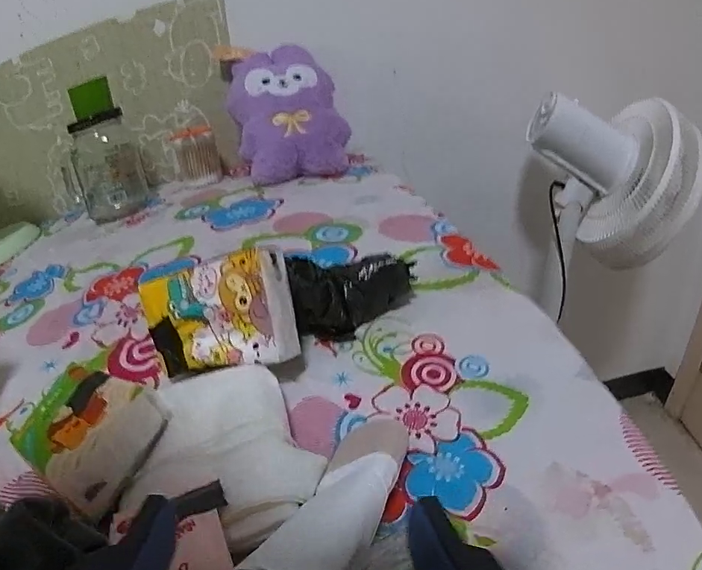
which farther the spot at (316, 520) or the spot at (676, 258) - the spot at (676, 258)
estimated 3D distance, the spot at (676, 258) to the spot at (68, 118) - 127.4 centimetres
the spot at (134, 255) camera range - 39.9 centimetres
the spot at (221, 216) distance to camera - 45.7 centimetres
lens-to-spot at (68, 118) distance - 57.1 centimetres
depth to the spot at (361, 134) - 69.0 centimetres
viewer distance to the spot at (25, 188) - 59.4 centimetres
Euclidean the spot at (134, 255)–the spot at (316, 520) - 35.8 centimetres
